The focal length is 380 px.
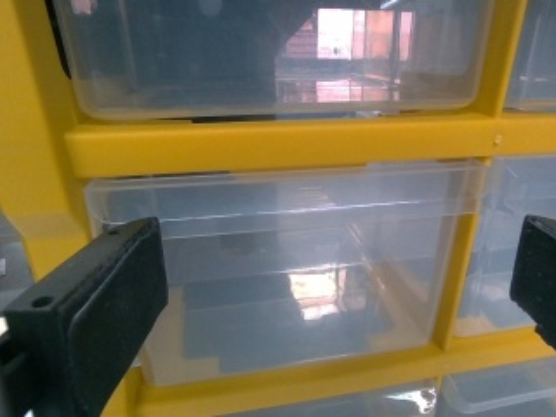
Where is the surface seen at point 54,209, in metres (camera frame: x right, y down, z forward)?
(-0.054, 0.000, 0.095)

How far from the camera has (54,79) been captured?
9.0 centimetres

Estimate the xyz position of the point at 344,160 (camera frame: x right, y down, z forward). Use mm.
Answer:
(19, -13, 106)

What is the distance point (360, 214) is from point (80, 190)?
0.076 m

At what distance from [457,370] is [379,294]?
0.052m

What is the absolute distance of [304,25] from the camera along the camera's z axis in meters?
0.098

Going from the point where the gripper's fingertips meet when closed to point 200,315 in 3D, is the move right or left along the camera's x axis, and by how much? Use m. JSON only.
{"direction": "left", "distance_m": 0.041}

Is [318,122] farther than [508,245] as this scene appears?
No

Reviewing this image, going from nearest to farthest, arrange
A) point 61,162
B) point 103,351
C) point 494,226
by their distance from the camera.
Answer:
1. point 103,351
2. point 61,162
3. point 494,226

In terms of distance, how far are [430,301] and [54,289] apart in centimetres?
12.8

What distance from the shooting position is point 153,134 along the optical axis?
97 mm

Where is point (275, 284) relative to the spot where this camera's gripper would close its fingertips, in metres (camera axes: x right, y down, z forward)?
(-0.017, 0.017, 0.012)

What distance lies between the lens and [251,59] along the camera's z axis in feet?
0.327

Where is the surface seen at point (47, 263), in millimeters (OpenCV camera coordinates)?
(-55, 13, 94)

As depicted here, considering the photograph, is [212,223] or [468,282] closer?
[212,223]

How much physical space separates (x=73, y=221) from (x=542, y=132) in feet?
0.452

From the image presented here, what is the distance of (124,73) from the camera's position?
97mm

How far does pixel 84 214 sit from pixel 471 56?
0.383ft

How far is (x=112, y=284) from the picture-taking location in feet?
0.232

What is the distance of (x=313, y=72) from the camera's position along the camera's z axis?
0.103m

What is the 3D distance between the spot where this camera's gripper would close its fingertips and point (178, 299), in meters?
0.051

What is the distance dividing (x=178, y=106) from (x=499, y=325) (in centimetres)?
15.4

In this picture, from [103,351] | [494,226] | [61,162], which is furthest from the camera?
[494,226]

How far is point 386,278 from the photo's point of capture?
0.137 metres

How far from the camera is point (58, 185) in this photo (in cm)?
9.3

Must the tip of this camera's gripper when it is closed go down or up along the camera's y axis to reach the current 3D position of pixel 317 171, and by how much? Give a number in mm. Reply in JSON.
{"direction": "up", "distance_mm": 18}
